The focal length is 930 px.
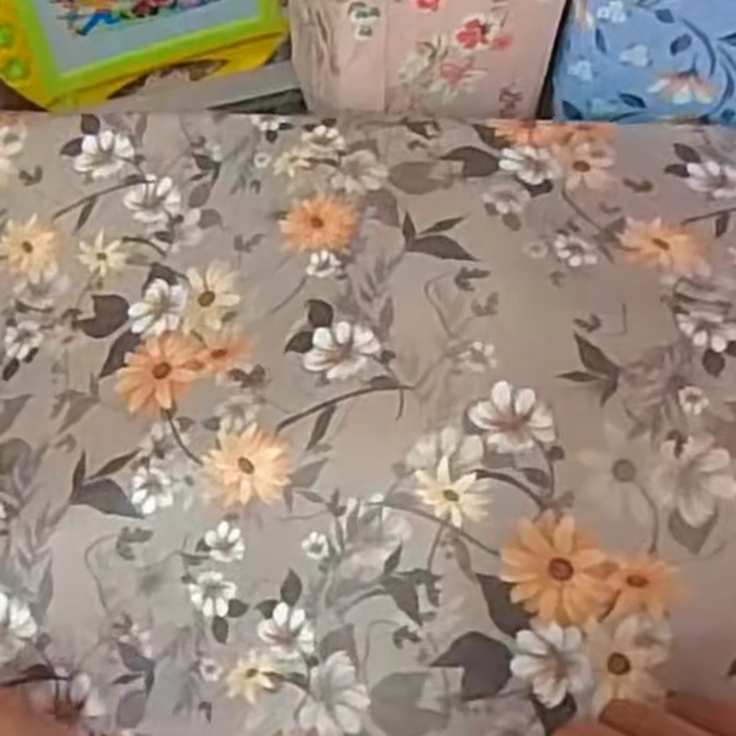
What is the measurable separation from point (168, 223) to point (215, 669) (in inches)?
7.32

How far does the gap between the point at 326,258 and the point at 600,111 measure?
0.597 feet

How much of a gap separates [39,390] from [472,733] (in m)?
0.205

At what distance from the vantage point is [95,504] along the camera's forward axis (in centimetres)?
33.3

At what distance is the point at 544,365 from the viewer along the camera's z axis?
34.6cm

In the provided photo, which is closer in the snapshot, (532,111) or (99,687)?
(99,687)

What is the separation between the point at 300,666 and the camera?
33.6 centimetres

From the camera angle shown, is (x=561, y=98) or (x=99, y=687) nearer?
(x=99, y=687)

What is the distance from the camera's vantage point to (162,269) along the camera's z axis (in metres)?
0.391

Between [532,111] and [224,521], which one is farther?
[532,111]

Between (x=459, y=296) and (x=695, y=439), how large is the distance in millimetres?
93

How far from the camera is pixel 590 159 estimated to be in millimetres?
420

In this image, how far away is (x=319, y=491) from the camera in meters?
0.336

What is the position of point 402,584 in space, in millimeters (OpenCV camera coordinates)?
(11, 74, 336)

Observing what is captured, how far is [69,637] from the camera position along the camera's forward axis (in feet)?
1.077

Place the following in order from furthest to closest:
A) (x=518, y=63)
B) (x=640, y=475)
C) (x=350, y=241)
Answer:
(x=518, y=63), (x=350, y=241), (x=640, y=475)

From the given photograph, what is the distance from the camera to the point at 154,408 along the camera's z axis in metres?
0.352

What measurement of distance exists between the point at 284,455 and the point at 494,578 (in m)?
0.082

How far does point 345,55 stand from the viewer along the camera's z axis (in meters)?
0.414

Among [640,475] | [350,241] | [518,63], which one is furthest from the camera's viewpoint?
[518,63]

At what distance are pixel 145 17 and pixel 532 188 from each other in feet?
1.484

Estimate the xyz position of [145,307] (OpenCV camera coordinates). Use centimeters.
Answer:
(-9.3, -2.5, 38.2)

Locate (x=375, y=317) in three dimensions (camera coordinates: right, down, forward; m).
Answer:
(0.002, -0.020, 0.358)
